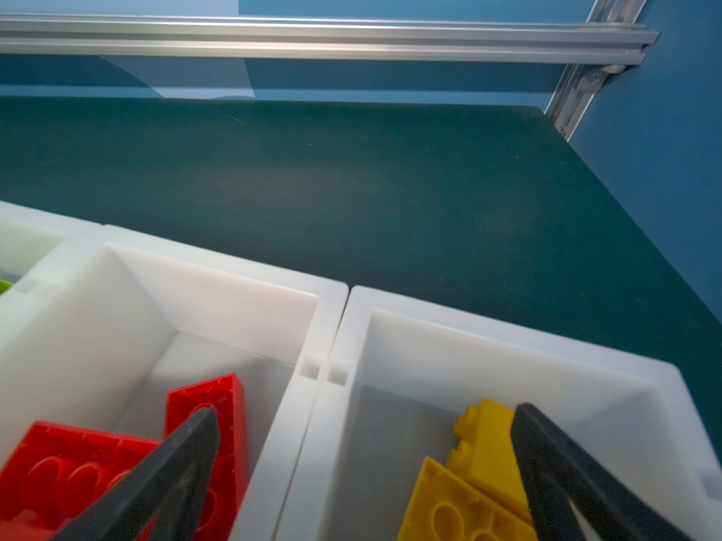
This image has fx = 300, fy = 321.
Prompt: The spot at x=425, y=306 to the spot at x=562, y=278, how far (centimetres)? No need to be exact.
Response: 17 cm.

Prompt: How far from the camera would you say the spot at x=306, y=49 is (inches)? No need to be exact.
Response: 12 in.

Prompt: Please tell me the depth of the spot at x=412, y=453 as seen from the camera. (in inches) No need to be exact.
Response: 6 in.

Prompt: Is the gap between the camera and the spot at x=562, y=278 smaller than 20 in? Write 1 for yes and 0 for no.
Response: 1

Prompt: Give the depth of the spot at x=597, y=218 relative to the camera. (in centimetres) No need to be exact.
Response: 28 cm.

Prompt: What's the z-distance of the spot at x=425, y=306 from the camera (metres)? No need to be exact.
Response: 0.12 m.

